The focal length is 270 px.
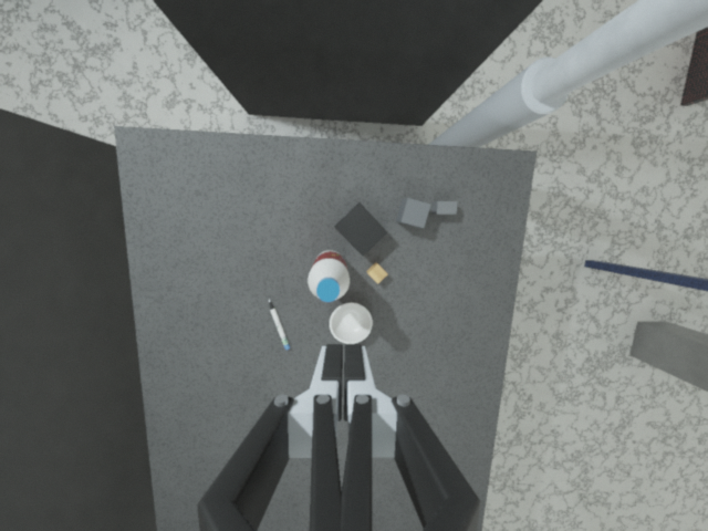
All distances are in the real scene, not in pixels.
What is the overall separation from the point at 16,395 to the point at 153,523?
26.19 inches

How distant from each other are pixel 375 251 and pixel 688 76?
188.5 centimetres

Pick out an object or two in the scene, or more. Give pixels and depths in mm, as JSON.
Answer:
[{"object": "pen", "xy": [279, 325], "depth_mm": 521}, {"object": "block", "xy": [376, 272], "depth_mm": 504}, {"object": "bottle", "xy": [329, 271], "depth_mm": 371}, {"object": "bowl", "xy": [351, 323], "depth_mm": 536}, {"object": "box", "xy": [361, 229], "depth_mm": 469}]

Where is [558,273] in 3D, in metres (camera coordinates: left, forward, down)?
(-1.050, 1.403, 0.043)

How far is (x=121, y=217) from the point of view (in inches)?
26.05

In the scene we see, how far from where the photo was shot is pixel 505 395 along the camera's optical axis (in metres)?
1.51

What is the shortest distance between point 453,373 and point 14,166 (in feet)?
2.82

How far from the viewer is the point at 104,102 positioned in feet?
3.69

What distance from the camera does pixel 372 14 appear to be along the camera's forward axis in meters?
0.57

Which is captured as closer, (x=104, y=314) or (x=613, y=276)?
(x=104, y=314)

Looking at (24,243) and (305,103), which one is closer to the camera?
(24,243)

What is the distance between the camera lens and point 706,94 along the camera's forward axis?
1202 mm

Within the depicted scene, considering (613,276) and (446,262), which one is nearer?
(446,262)

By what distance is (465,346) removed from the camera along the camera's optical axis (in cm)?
56.7

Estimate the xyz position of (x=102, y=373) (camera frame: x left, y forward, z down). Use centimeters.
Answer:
(57.1, 61.8, 24.5)

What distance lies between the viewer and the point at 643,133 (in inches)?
51.46

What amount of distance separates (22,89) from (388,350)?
5.722 feet

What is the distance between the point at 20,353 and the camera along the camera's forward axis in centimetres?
45.4
